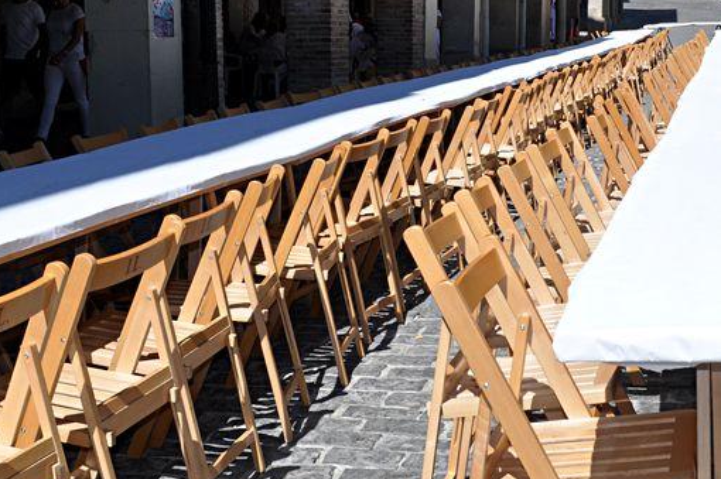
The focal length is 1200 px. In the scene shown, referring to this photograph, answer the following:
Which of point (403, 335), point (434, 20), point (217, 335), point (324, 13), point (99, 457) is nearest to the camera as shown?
point (99, 457)

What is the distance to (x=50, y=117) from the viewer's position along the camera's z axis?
11095 mm

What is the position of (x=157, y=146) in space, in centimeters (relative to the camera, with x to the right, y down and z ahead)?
(-98, -45, 591)

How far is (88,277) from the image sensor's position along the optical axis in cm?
281

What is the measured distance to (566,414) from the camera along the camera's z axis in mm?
3187

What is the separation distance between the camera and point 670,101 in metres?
10.4

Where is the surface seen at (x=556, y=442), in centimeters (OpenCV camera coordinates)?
(48, 50, 294)

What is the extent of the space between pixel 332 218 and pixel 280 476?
173 cm

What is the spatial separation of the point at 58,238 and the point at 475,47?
20293mm

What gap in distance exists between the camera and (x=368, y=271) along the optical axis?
22.0ft

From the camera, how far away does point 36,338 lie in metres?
2.76

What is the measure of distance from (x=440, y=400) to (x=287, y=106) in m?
5.90

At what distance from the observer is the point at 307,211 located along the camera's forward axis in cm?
480

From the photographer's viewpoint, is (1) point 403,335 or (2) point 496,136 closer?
(1) point 403,335

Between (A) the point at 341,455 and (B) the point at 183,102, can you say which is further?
(B) the point at 183,102

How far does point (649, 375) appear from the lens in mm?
4724

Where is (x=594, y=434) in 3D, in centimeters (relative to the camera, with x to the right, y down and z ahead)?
(58, 48, 294)

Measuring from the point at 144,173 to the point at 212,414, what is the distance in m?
1.02

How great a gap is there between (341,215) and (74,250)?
129 centimetres

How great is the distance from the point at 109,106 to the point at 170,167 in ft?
17.6

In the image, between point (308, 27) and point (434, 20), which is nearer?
point (308, 27)

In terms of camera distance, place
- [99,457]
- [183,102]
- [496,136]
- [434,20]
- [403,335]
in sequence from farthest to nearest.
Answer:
[434,20] → [183,102] → [496,136] → [403,335] → [99,457]

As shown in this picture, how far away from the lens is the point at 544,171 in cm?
444
